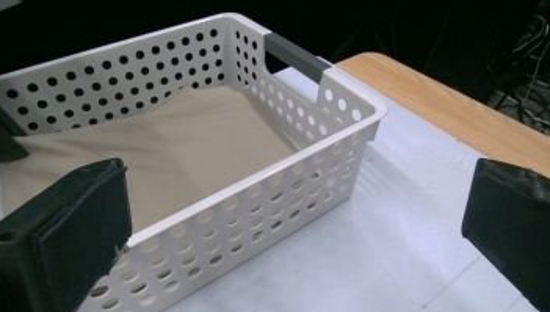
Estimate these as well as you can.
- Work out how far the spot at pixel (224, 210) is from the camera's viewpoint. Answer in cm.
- Roughly 17.6 centimetres from the viewpoint.
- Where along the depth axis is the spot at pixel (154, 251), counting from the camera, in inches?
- I'd say 6.4 inches.
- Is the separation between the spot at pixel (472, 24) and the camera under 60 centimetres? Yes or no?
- No
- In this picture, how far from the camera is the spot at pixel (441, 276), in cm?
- Approximately 22.2 centimetres.
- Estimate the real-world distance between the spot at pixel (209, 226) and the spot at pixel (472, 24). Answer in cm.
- Looks like 131.3 centimetres.
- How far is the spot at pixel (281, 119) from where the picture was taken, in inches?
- Somewhere near 12.6 inches.
